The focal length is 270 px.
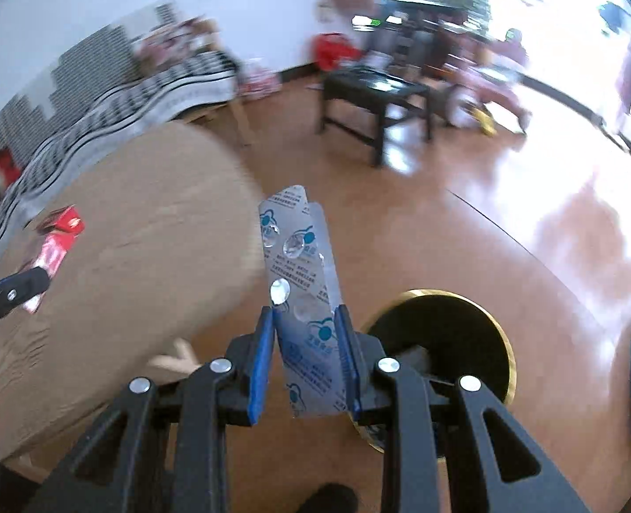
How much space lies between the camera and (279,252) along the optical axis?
131mm

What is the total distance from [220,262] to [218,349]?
0.498 m

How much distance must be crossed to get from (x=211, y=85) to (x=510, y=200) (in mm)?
1208

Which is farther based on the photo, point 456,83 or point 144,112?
point 456,83

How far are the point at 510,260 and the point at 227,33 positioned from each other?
194.6 centimetres

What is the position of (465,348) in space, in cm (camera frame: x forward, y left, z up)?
(39.7, -25.8, -15.9)

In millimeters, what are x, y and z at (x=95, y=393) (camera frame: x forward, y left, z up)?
(147, 180, -117)

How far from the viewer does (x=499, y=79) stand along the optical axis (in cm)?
89.4

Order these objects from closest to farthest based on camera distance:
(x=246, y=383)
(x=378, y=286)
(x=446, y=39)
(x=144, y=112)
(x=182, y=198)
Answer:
1. (x=246, y=383)
2. (x=182, y=198)
3. (x=378, y=286)
4. (x=144, y=112)
5. (x=446, y=39)

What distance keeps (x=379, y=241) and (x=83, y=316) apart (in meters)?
0.705

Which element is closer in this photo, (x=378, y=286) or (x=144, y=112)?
(x=378, y=286)

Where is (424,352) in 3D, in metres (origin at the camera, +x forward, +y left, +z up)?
(0.493, -0.220, -0.194)

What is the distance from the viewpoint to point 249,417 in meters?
0.065

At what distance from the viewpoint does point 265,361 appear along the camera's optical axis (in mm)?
92

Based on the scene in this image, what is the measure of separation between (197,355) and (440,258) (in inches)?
27.43

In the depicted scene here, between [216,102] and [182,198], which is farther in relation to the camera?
[216,102]

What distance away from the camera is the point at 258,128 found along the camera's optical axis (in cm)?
129.2

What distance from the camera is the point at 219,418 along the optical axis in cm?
6.2

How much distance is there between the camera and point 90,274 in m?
0.227

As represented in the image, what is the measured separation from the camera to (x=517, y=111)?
3.308ft

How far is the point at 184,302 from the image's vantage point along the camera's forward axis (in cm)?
19.2

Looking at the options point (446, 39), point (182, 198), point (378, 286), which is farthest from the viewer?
point (446, 39)

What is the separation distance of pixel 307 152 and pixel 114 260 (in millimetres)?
970
